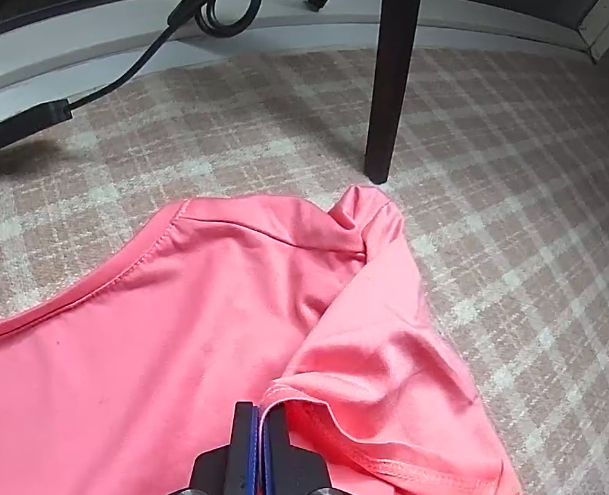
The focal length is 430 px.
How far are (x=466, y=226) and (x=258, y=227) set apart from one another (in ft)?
0.341

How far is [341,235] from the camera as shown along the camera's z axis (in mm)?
176

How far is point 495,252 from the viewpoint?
19.9 cm

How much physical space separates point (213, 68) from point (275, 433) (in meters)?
0.182

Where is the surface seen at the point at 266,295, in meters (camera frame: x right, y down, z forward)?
(-0.015, 0.019, 0.164)

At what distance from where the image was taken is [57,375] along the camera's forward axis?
0.437 ft

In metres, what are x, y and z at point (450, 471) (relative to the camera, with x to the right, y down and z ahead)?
(0.054, 0.078, 0.130)

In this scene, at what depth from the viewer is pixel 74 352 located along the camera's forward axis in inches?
5.46

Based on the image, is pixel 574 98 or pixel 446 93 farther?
pixel 574 98

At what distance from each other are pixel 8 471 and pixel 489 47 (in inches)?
17.55

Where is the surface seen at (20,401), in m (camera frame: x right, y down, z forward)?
(-0.105, 0.055, 0.124)

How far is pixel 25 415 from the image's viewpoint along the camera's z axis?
0.122m

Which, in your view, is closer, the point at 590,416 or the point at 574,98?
the point at 590,416

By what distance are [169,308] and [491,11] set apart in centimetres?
46.9

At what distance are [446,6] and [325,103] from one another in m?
0.249

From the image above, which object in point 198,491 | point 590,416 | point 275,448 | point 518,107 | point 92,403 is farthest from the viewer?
point 518,107

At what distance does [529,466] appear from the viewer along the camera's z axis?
5.90 inches

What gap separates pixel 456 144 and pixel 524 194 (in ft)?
0.170

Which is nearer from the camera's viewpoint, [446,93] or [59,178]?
[59,178]

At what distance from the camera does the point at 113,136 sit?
0.169 meters

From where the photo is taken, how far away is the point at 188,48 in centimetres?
21.2

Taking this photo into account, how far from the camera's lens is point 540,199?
0.237 metres

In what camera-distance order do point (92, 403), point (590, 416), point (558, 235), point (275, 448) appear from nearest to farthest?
1. point (275, 448)
2. point (92, 403)
3. point (590, 416)
4. point (558, 235)
